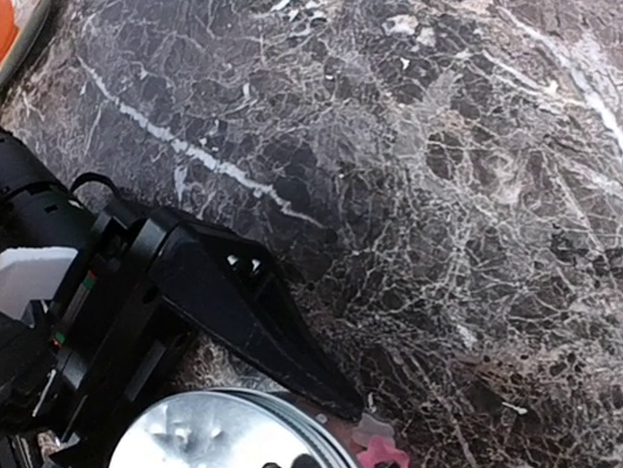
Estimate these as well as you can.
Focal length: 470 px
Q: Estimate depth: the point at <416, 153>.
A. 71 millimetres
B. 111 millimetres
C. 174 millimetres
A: C
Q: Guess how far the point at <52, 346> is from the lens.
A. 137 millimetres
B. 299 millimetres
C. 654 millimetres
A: A
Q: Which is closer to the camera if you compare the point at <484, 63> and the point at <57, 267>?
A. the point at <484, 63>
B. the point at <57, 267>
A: B
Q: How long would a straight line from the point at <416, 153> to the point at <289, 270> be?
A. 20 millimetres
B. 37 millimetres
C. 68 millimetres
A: C
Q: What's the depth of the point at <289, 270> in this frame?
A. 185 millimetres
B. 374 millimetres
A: A
